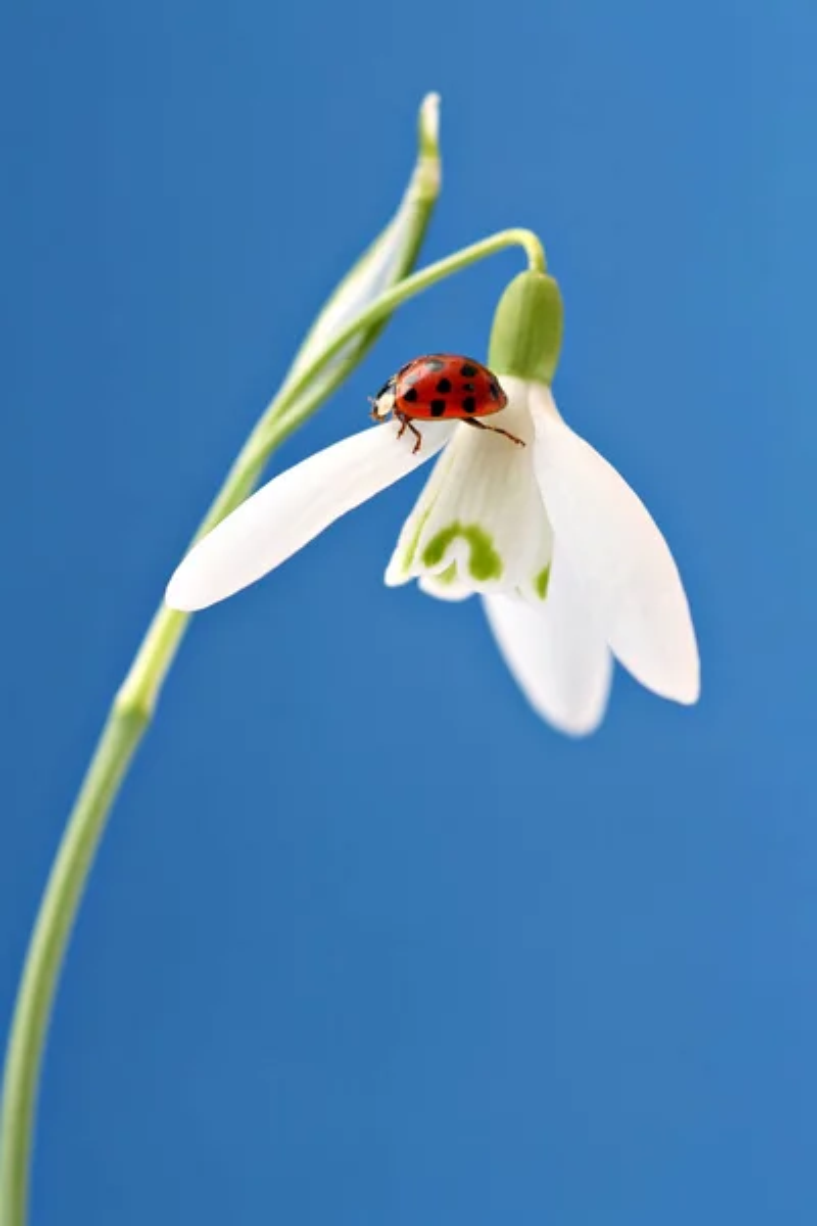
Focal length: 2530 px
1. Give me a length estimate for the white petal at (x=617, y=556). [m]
About 0.019 metres, I think.
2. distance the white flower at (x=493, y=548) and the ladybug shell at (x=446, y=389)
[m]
Around 0.011 metres, point to point.
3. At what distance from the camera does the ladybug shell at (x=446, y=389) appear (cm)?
Close to 13.9 centimetres.
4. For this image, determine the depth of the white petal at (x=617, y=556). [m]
The white petal at (x=617, y=556) sits about 0.139 metres away.
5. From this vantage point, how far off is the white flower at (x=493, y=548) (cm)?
Maybe 14.6 centimetres.
